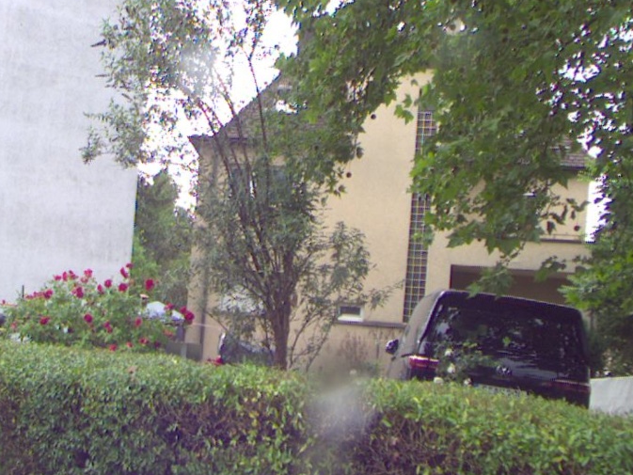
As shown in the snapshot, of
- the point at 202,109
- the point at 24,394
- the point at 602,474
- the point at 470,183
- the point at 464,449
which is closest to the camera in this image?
the point at 602,474

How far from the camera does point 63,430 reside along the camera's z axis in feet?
16.2

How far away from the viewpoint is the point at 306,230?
6.79m

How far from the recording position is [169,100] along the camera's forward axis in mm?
6495

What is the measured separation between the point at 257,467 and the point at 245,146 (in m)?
2.92

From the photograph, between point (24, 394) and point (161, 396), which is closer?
point (161, 396)

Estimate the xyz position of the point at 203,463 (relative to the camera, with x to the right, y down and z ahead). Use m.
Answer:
(-0.57, 1.09, 4.58)

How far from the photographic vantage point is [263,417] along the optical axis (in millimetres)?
4424

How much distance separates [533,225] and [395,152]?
1971cm

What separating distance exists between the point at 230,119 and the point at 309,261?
118cm

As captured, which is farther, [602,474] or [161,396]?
[161,396]

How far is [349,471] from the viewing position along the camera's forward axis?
13.7 ft

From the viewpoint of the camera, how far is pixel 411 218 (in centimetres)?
2729

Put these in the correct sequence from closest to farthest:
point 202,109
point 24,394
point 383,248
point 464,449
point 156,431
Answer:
point 464,449 < point 156,431 < point 24,394 < point 202,109 < point 383,248

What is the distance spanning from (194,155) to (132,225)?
8668 millimetres

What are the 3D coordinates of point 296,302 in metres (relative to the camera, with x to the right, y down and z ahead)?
(-0.17, 0.50, 7.46)

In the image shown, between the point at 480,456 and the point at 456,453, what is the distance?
15cm

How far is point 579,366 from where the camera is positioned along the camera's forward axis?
9.67 metres

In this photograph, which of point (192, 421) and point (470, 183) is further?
point (470, 183)

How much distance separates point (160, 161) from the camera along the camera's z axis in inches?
307

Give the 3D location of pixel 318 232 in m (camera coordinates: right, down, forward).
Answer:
(0.00, -0.03, 6.86)

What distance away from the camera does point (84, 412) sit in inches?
196

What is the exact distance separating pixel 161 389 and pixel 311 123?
11.1 ft
